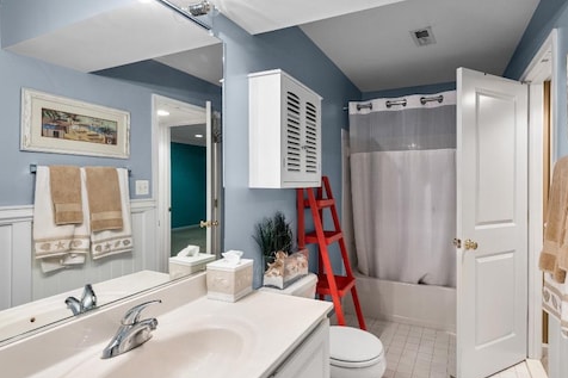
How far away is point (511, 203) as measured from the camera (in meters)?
1.88

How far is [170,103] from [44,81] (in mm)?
399

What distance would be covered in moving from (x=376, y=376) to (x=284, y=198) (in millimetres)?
1104

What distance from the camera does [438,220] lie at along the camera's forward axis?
252 cm

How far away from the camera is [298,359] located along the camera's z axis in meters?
1.00

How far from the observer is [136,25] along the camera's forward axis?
121 cm

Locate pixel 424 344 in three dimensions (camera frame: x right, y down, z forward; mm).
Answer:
(1096, 1208, 2286)

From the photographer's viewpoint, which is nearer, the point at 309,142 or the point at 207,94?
the point at 207,94

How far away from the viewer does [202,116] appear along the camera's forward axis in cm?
143

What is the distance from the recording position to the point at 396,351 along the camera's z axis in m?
2.22

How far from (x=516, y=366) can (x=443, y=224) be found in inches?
43.3

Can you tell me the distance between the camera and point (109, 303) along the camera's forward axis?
1063mm

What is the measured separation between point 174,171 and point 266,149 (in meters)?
0.47

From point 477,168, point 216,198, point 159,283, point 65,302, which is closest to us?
point 65,302

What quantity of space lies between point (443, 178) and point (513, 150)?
649 mm

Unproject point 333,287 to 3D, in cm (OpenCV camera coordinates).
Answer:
(35, 67, 208)

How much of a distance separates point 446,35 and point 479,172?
3.22ft

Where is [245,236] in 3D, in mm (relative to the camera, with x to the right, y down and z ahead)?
(-190, 250, 1659)

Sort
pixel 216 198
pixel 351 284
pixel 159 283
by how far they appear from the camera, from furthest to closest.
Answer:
pixel 351 284 > pixel 216 198 > pixel 159 283

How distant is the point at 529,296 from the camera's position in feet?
6.36

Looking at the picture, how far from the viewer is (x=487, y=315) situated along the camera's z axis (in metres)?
1.83

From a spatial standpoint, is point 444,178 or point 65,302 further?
point 444,178
